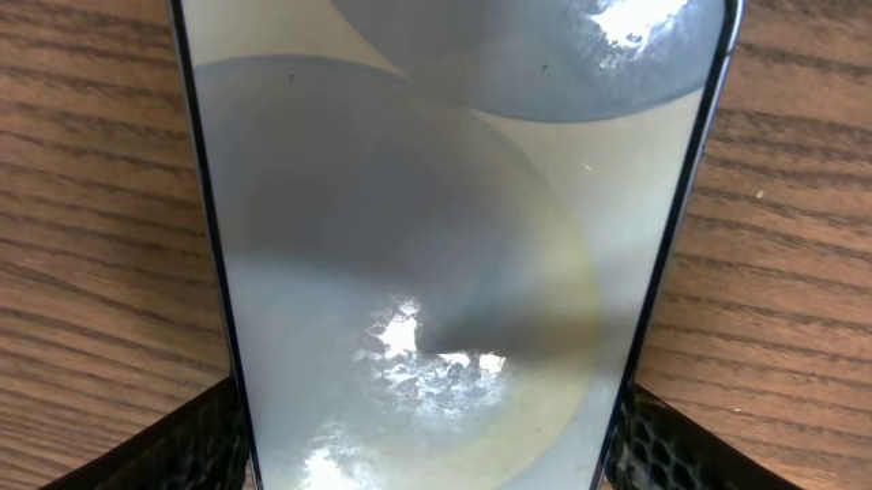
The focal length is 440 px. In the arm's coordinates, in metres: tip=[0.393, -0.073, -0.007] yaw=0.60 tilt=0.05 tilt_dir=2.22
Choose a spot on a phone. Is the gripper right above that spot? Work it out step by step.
Phone: at (450, 142)
Spot straight below the gripper: (432, 402)
Error right in the picture ≈ 0.002 m
Error up in the picture ≈ 0.057 m
Picture right, in the arm's axes = (cos(yaw), sin(yaw)) = (cos(0.60), sin(0.60)) = (0.825, 0.565)
Picture up, in the arm's axes = (-sin(yaw), cos(yaw)) = (-0.565, 0.825)
Move = error right × picture right + error up × picture up = 0.002 × (0.825, 0.565) + 0.057 × (-0.565, 0.825) = (-0.031, 0.048) m
Goal = tip + move = (0.393, -0.073) + (-0.031, 0.048) = (0.362, -0.025) m
Distance to move = √((-0.031)² + 0.048²) = 0.057 m
Lined up (within 0.02 m)? 0.057 ≥ 0.02, so no
